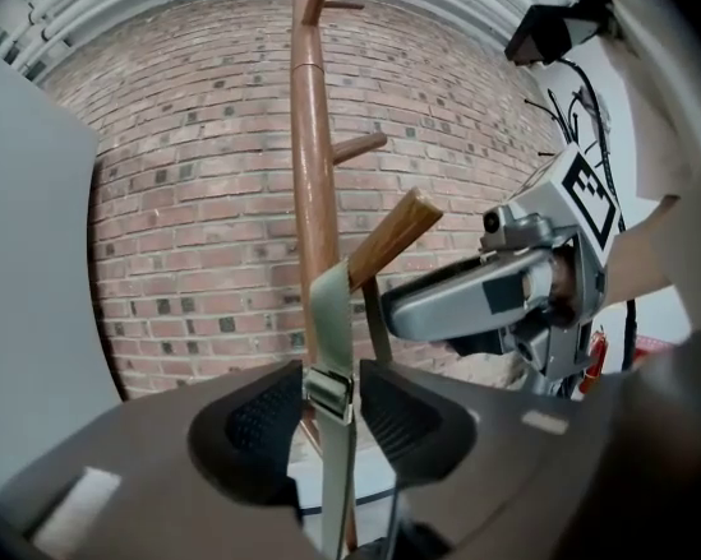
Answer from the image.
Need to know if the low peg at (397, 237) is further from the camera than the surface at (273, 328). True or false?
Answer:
false
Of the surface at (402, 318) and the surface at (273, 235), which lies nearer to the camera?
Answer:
the surface at (402, 318)
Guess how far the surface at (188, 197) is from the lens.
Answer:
36.1 centimetres
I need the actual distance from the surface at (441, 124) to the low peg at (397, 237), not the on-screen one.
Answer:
73.9 centimetres
